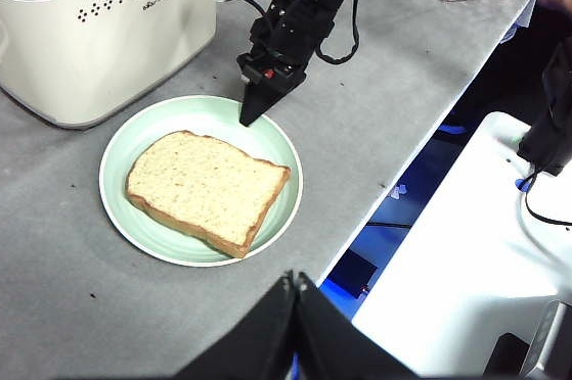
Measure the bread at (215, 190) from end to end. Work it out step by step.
True span ≈ 14.2 cm
Edge pixels: (140, 155), (265, 214)
Span in the image = sqrt((265 - 140)^2 + (214 - 155)^2) = 138 px
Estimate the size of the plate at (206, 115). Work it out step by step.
True span ≈ 19.8 cm
Edge pixels: (99, 181), (302, 181)
Span in the image = 302 - 99 = 203 px
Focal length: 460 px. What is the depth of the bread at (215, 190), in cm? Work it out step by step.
Depth = focal length * true span / span in the image = 460 * 14.2 / 138 = 47.3 cm
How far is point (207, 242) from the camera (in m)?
0.452
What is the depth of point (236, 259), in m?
0.432
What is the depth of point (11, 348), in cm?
38.1
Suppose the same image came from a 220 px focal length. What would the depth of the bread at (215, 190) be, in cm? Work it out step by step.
Depth = focal length * true span / span in the image = 220 * 14.2 / 138 = 22.6 cm
